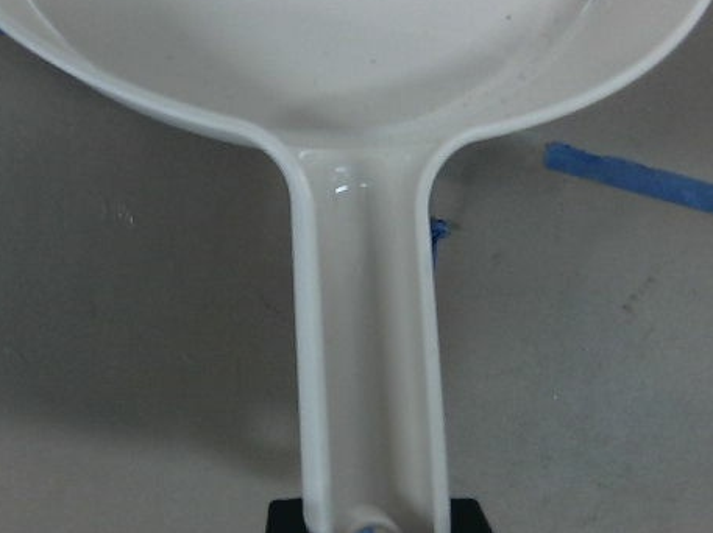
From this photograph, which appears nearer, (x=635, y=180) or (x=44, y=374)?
(x=44, y=374)

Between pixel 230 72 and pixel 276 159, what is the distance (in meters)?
0.07

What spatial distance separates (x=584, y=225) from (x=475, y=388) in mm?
67

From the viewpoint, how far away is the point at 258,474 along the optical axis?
0.789 feet

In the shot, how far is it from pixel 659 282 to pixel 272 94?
0.15 meters

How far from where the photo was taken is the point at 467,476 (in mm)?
251

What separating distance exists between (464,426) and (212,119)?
14.4cm

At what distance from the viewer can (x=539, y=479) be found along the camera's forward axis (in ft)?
0.84

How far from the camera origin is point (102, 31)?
199 mm

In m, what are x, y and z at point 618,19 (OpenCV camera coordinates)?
(0.072, -0.068, 0.207)

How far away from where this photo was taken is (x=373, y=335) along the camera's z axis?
6.02 inches

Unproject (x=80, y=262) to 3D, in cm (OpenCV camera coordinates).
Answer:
(-8.9, -0.1, 22.8)

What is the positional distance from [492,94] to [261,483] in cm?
14.6

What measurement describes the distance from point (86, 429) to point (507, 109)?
6.43 inches

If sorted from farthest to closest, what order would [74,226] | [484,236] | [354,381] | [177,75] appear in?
[484,236], [74,226], [177,75], [354,381]

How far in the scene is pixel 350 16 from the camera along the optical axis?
219 millimetres

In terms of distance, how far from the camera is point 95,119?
22.7 centimetres

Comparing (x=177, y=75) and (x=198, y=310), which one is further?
(x=198, y=310)

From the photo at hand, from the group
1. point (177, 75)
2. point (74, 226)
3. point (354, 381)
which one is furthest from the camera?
point (74, 226)

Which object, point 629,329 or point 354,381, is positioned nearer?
point 354,381

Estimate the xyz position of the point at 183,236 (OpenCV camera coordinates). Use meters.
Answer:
(-0.056, -0.010, 0.233)

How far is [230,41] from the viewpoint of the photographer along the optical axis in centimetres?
21.3

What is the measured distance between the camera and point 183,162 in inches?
9.11
